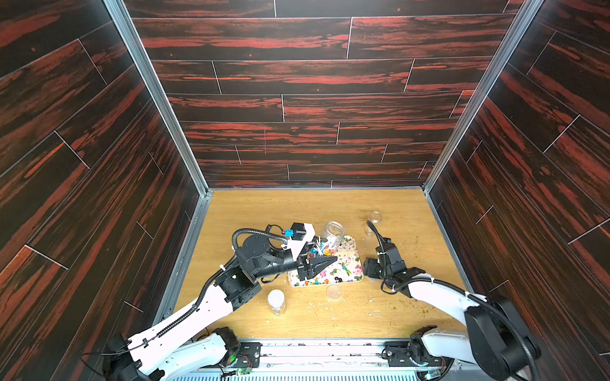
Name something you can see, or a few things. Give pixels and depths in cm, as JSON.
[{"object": "jar with white lid", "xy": [276, 297], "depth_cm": 76.2}]
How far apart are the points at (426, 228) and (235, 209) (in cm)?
91.1
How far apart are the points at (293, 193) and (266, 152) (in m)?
0.260
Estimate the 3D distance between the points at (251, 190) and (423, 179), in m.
0.901
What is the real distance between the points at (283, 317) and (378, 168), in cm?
79.5
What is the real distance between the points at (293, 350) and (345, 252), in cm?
41.3
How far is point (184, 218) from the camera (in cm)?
108.2
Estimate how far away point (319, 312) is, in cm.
83.9
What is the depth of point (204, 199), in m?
1.220
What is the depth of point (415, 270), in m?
0.661
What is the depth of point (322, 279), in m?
0.905
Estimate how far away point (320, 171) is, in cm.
116.3
